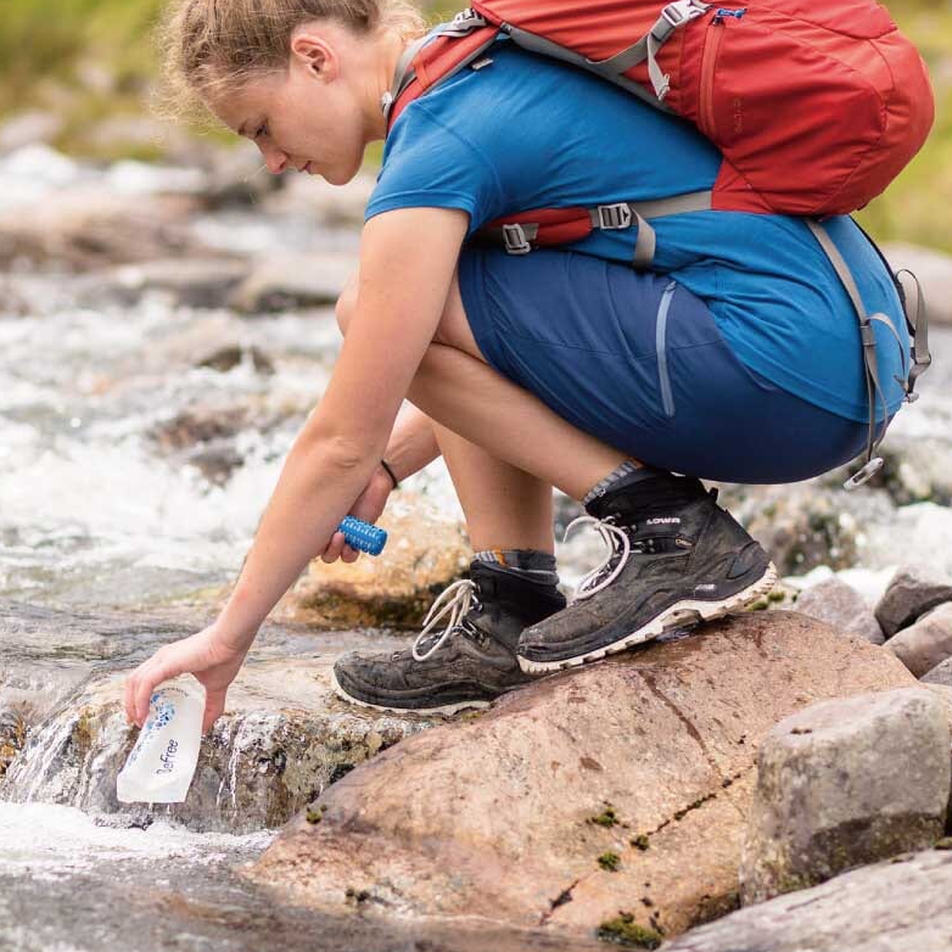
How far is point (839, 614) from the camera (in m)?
4.73
